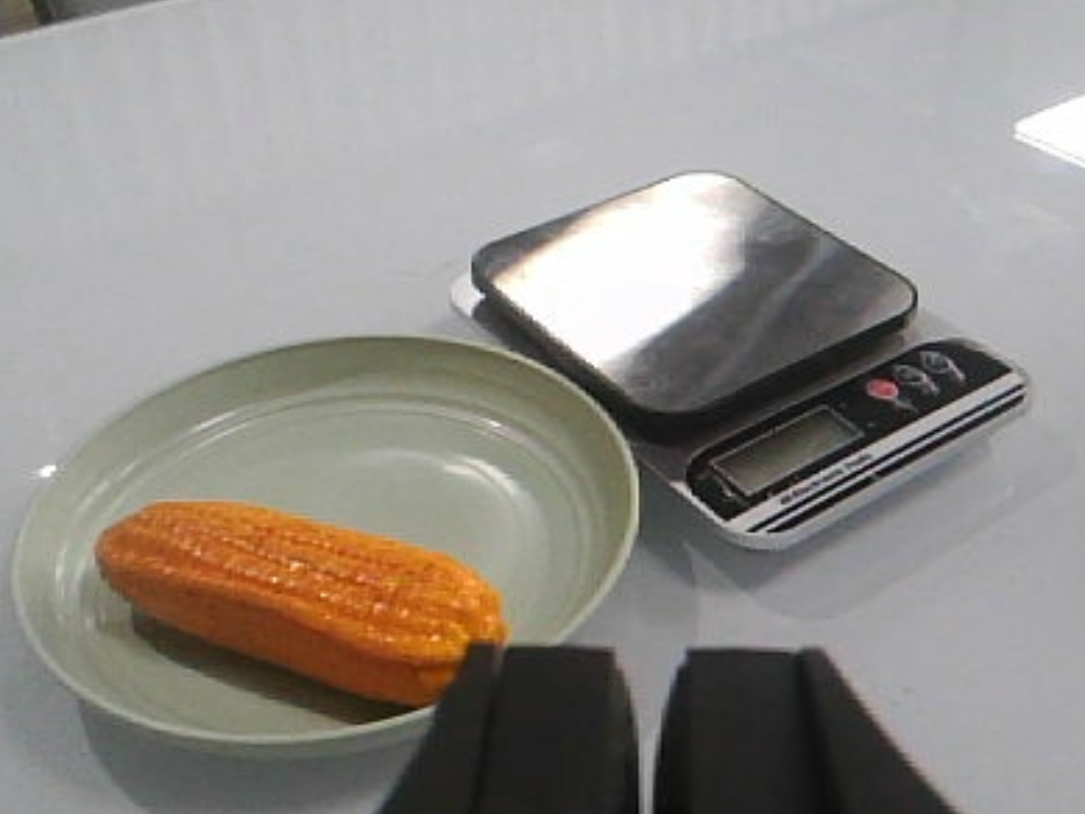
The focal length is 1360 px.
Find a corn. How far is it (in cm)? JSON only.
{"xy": [299, 597], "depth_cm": 39.5}
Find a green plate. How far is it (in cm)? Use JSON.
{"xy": [548, 472], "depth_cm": 48.6}
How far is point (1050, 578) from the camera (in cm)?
45.9
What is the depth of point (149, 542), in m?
0.416
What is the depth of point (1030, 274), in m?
0.612
